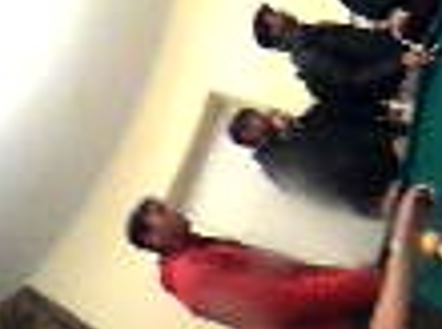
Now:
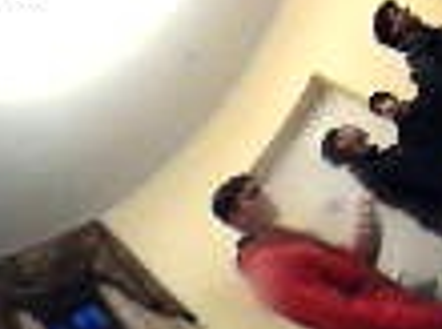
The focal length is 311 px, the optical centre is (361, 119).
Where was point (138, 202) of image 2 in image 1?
[61, 256]
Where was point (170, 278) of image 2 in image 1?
[112, 326]
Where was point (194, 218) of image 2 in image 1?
[120, 260]
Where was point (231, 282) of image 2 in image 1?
[172, 316]
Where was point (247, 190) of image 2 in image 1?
[153, 210]
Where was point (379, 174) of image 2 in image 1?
[282, 168]
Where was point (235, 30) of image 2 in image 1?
[124, 58]
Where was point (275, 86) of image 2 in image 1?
[174, 109]
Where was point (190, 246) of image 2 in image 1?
[123, 289]
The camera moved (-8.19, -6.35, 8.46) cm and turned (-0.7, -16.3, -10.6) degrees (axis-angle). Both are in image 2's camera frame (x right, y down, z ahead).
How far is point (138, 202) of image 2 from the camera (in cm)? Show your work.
Match in image 1: (61, 256)
Lens distortion: too large to triangulate
Depth ~ 273.5 cm
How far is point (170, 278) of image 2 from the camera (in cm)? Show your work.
Match in image 1: (112, 326)
Lens distortion: too large to triangulate
Depth ~ 227.1 cm
